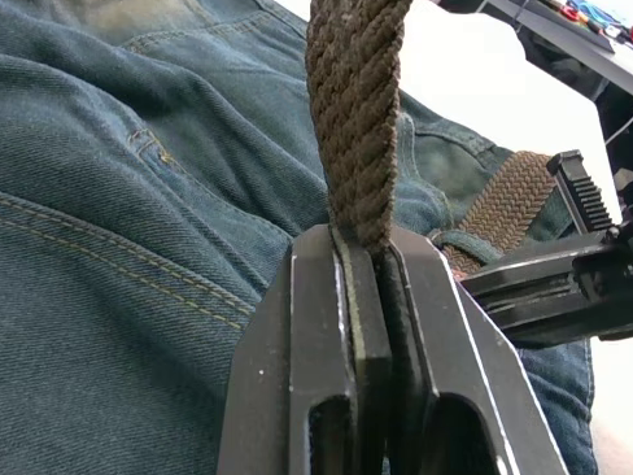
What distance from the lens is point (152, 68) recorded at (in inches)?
9.10

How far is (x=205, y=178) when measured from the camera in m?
0.22

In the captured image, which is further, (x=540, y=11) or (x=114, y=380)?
(x=540, y=11)

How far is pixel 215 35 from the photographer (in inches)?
12.62

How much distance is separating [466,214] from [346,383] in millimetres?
240

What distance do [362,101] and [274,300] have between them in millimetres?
30

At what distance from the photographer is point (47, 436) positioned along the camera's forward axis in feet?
0.43

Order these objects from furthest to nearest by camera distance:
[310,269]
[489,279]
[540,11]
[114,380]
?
[540,11] → [489,279] → [114,380] → [310,269]

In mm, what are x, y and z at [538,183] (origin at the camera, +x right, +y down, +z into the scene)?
(126, -31, 288)

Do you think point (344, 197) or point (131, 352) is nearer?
point (344, 197)

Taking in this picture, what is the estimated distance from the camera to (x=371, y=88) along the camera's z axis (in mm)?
71

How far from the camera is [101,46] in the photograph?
0.23 m

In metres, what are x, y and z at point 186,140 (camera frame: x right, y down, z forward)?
(-0.058, -0.043, 0.227)

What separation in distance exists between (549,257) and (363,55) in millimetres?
133

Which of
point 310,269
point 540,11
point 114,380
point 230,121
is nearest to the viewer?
point 310,269

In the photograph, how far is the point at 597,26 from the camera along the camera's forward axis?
3.866 ft

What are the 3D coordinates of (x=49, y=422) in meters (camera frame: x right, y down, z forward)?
(-0.071, 0.049, 0.135)

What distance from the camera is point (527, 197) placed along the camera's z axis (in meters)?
0.29

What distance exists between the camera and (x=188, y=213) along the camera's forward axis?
0.601 feet

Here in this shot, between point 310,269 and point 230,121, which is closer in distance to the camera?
point 310,269

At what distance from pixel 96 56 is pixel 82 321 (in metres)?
0.13

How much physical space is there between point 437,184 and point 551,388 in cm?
13.8

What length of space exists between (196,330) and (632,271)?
0.15 metres
